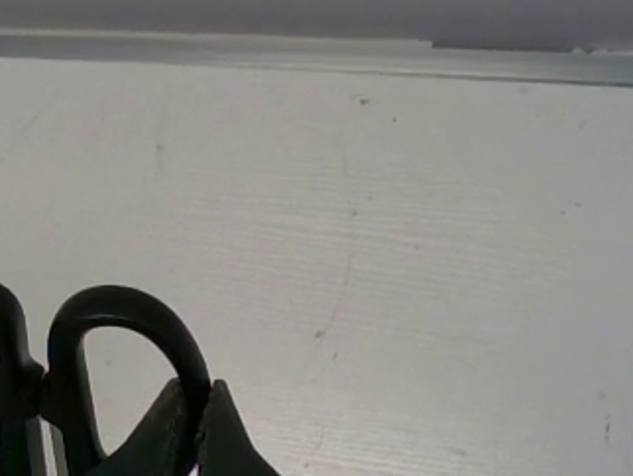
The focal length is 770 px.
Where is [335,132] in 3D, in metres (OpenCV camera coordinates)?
(0.010, -0.065, 0.494)

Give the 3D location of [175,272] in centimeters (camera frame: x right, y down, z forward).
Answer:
(-8.5, 2.1, 45.9)

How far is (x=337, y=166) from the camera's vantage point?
483 mm

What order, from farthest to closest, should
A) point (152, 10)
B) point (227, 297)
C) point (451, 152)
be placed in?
point (152, 10) → point (451, 152) → point (227, 297)

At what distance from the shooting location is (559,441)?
1.306ft

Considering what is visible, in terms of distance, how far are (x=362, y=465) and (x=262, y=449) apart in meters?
0.054

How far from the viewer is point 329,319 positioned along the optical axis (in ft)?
1.437

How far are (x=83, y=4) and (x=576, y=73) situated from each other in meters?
0.335

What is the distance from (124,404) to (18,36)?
0.999ft

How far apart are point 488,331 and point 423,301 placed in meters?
0.038

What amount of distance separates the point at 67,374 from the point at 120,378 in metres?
0.299

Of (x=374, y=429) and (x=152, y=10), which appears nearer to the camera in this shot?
(x=374, y=429)

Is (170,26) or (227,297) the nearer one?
(227,297)

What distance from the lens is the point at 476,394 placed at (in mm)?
412

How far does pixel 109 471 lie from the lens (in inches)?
3.76

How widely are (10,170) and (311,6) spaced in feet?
0.746

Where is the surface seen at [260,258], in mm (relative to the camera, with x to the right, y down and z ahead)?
(-34, 13, 459)

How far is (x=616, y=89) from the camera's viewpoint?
1.607ft

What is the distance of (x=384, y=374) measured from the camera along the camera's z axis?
16.58 inches

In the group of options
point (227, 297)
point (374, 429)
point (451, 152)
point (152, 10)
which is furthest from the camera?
point (152, 10)

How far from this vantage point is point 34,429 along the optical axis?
0.480 ft

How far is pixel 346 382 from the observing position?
1.380ft

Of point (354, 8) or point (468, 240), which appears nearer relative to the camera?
point (468, 240)
